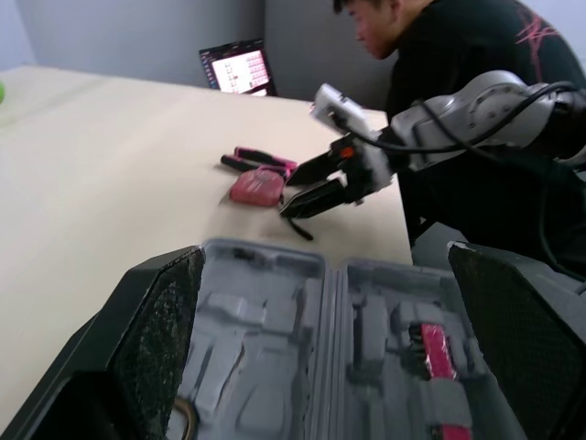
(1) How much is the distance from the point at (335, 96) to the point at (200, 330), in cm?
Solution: 22.6 centimeters
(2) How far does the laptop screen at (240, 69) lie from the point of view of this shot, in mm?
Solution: 957 millimeters
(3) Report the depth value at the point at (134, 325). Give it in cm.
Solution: 6.0 centimeters
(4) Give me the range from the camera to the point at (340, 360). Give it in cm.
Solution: 23.7 centimeters
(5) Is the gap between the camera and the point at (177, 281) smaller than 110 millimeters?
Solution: yes
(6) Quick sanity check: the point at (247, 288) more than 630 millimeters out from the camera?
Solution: no
